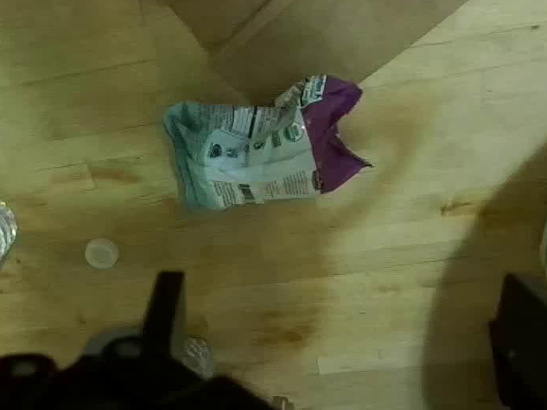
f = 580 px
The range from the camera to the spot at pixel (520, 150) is 442 millimeters.
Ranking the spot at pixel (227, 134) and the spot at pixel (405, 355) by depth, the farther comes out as the spot at pixel (405, 355).
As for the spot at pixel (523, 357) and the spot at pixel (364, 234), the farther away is the spot at pixel (364, 234).
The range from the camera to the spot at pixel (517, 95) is 421 millimeters.
